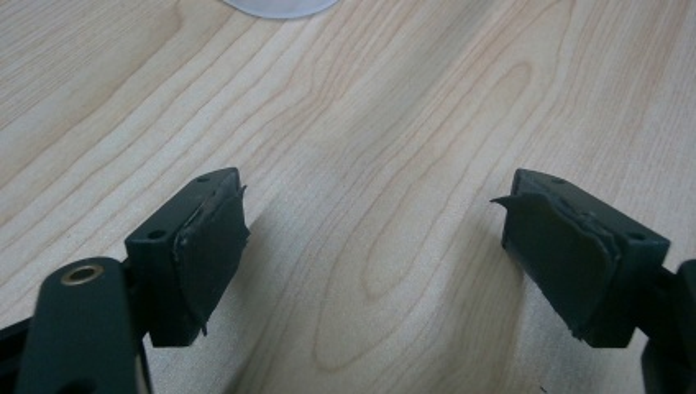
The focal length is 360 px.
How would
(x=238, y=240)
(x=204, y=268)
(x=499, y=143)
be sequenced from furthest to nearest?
(x=499, y=143) → (x=238, y=240) → (x=204, y=268)

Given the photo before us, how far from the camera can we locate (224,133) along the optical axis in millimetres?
118

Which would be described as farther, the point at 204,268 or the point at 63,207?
the point at 63,207

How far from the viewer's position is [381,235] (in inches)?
4.06

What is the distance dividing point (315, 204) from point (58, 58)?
0.12m

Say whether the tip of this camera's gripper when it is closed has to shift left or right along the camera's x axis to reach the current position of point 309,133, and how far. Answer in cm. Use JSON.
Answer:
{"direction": "left", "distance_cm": 2.3}

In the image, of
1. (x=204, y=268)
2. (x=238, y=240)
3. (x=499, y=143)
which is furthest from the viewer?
(x=499, y=143)

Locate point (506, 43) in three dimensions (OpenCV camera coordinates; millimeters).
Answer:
(61, -59, 136)

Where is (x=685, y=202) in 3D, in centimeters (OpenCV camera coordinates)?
(10.3, 0.2, 10.8)

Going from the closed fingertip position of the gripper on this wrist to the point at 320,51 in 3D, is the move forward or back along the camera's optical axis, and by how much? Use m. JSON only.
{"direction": "forward", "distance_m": 0.021}

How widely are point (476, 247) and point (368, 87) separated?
6.6 centimetres

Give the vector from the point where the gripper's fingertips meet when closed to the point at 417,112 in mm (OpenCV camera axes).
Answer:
(14, -35, 9)

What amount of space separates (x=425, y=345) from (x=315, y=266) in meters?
0.04

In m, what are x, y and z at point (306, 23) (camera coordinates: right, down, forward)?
(-0.016, -0.068, 0.140)

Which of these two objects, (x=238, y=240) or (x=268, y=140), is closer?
(x=238, y=240)

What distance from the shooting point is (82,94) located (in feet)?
0.41

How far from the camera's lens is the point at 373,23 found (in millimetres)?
140

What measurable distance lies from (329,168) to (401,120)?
1.19 inches

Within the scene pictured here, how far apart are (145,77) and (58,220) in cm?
5.7

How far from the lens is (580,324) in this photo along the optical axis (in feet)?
0.23

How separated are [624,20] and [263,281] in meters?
0.17

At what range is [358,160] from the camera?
4.48 inches

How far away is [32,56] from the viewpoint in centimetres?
13.3

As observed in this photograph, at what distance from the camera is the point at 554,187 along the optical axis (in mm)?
80

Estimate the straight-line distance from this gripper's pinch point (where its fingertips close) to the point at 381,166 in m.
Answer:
0.02

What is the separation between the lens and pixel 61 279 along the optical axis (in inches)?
2.39
